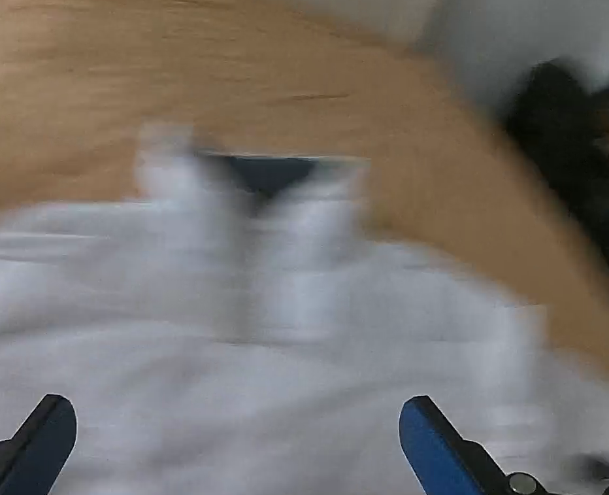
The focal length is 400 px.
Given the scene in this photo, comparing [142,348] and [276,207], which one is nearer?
[142,348]

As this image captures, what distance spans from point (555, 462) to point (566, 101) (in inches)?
60.99

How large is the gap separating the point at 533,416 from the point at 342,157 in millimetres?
397

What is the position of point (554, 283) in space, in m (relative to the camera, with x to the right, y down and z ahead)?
(0.410, 0.047, 0.559)

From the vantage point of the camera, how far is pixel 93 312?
8.94 inches

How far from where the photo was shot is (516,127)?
4.973ft

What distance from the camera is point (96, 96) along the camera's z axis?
44.3 centimetres

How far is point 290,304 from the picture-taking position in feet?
1.008

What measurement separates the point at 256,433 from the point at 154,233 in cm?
16.4

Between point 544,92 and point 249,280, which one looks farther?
point 544,92

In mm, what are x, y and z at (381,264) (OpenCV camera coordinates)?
(70, 15, 360)

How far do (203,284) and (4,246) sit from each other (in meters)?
0.151

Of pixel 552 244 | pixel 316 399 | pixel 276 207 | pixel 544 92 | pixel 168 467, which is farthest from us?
pixel 544 92

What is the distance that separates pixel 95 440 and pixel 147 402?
40mm

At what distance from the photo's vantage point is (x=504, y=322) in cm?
36.9

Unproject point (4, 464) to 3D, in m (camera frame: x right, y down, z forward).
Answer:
(-0.061, 0.045, 0.057)

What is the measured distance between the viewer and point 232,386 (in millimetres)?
239

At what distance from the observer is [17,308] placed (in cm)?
20.5

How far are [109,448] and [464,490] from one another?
185 millimetres

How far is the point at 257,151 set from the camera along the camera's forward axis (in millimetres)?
474

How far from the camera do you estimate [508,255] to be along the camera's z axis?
1.797ft

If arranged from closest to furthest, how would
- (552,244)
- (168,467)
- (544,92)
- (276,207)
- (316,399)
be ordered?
(168,467) < (316,399) < (276,207) < (552,244) < (544,92)

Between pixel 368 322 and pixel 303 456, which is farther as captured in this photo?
pixel 368 322
